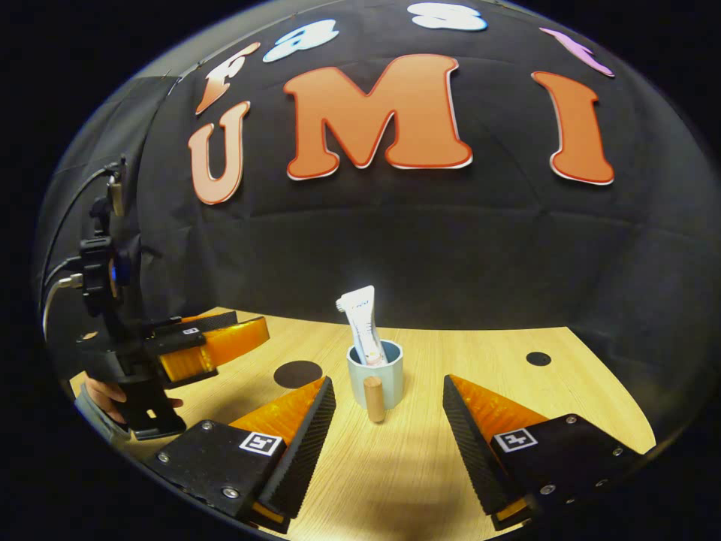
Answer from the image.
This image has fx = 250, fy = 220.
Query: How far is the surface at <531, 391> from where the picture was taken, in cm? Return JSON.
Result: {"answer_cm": 25.1}
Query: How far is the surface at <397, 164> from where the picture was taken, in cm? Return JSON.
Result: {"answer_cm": 40.0}
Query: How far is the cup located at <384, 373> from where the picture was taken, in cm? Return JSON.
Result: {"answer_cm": 26.8}
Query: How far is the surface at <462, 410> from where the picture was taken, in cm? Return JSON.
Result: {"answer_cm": 9.2}
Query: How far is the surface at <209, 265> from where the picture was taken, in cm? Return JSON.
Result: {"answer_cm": 69.4}
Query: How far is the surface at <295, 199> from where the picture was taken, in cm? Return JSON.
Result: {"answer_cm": 49.8}
